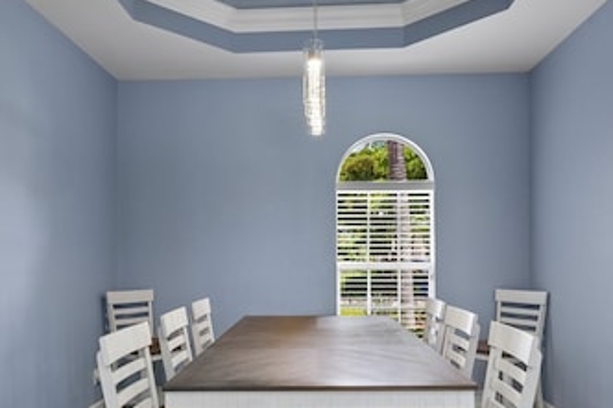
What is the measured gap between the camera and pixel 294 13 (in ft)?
13.2

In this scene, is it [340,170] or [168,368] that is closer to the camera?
[168,368]

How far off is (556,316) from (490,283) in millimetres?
637

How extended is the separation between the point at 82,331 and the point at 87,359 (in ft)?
0.70

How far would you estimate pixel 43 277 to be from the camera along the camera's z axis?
335 cm

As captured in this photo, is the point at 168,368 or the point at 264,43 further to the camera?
the point at 264,43

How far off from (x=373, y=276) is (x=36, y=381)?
8.58ft

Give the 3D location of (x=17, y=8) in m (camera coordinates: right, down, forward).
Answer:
(-1.61, -1.07, 3.21)

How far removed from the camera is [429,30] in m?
3.86

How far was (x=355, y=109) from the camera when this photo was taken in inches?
180

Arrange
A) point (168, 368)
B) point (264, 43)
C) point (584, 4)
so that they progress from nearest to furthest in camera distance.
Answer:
point (168, 368)
point (584, 4)
point (264, 43)

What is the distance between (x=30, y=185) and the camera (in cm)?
327

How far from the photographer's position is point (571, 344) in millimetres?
3590

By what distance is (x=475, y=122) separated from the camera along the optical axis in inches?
179

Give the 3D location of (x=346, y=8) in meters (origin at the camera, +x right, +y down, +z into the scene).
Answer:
(0.28, -1.33, 3.98)

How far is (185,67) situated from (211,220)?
3.94ft

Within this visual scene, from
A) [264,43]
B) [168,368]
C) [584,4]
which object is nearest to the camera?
[168,368]

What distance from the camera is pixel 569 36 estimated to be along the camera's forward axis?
12.4ft

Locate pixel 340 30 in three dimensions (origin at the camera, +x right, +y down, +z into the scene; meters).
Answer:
(0.24, -1.20, 4.03)

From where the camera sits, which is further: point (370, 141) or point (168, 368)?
point (370, 141)

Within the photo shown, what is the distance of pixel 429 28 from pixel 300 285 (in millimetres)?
2130

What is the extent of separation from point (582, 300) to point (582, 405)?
2.21 feet

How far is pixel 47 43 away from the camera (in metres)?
3.55
